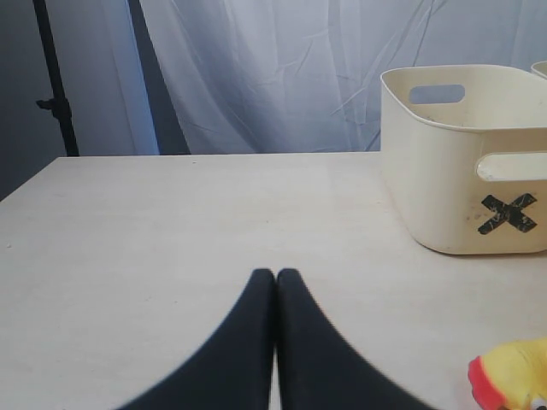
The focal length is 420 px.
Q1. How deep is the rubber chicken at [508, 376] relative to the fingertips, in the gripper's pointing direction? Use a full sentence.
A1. Ignoring sideways offset, the rubber chicken at [508, 376] is ahead of the fingertips along the gripper's pointing direction by 11.7 cm.

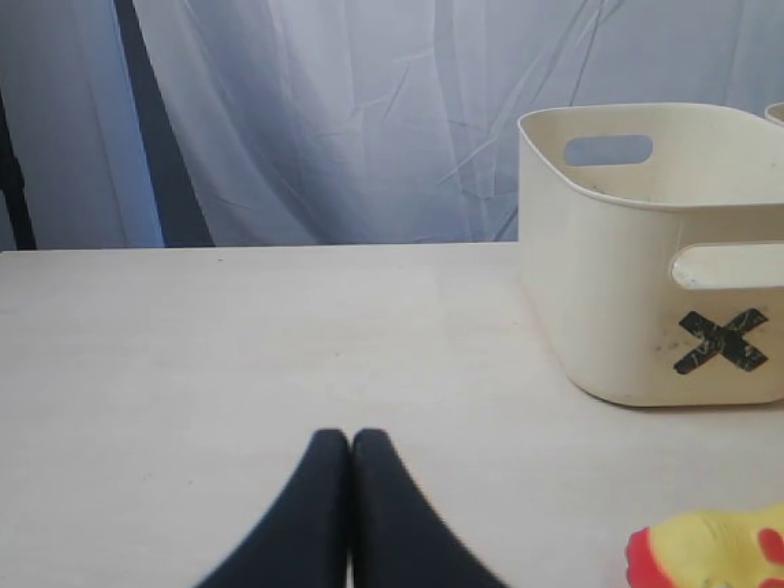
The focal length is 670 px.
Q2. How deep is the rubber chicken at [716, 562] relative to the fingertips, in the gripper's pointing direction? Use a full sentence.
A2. Ignoring sideways offset, the rubber chicken at [716, 562] is ahead of the fingertips along the gripper's pointing direction by 13.1 cm.

